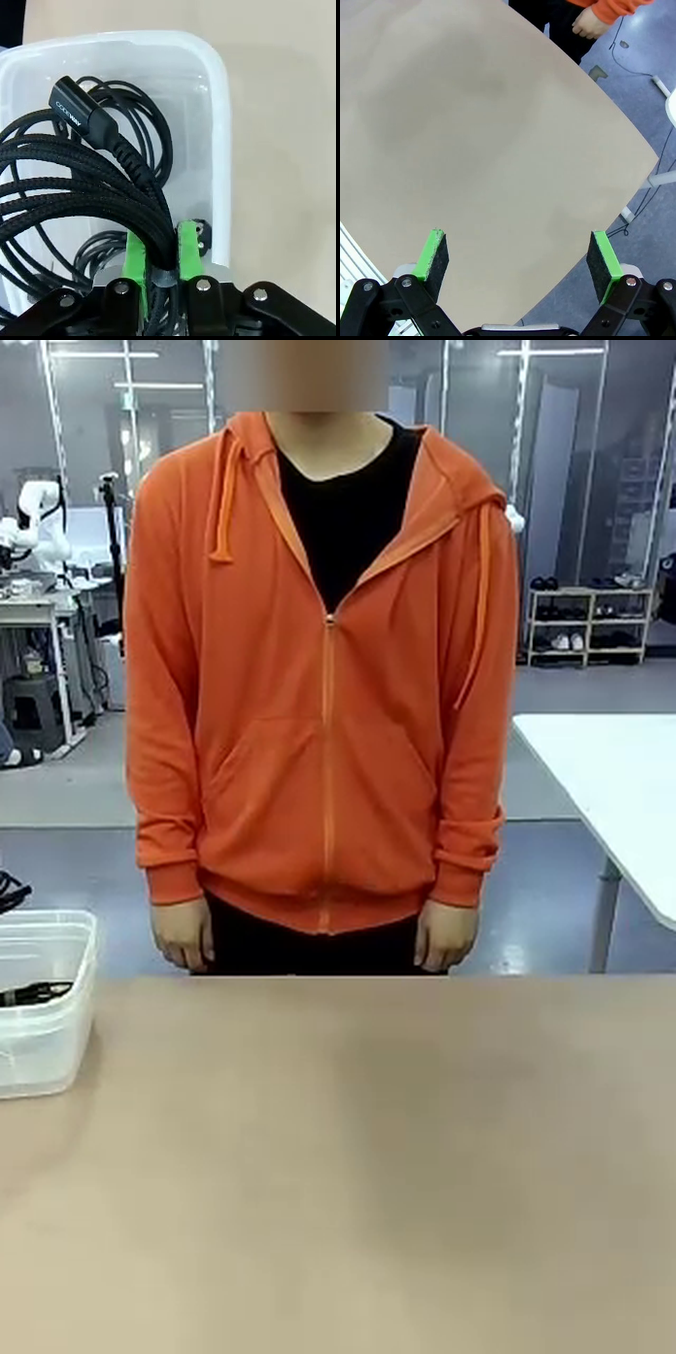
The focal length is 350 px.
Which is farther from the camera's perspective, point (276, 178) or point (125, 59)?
point (276, 178)

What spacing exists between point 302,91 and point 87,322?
0.290 meters

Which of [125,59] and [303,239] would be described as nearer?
[125,59]

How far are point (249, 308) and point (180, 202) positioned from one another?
26.7cm

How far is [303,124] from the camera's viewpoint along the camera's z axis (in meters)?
0.322

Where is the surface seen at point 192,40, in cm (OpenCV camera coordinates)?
(1.7, -8.6, 22.6)

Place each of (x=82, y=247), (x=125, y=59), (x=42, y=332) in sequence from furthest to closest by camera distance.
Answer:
(x=82, y=247) → (x=125, y=59) → (x=42, y=332)

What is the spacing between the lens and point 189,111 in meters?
0.343

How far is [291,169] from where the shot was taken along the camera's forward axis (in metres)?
0.334

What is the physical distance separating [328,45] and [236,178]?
0.528 ft

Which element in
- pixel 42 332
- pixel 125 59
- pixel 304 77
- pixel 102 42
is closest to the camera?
pixel 42 332

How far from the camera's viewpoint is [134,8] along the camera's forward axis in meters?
0.340

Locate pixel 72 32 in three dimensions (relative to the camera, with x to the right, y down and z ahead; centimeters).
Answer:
(-10.7, -15.1, 36.5)

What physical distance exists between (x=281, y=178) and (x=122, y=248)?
177 millimetres

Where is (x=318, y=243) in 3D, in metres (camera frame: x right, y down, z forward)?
(0.158, 0.080, 0.343)

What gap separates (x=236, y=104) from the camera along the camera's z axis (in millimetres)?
335

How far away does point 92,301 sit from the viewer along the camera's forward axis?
0.103m

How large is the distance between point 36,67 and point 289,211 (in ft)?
0.920

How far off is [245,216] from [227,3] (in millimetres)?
216

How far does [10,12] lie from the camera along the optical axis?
0.596m

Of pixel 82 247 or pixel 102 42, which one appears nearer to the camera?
pixel 102 42

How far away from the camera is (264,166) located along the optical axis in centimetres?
34.1

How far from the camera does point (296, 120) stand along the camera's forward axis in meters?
0.323
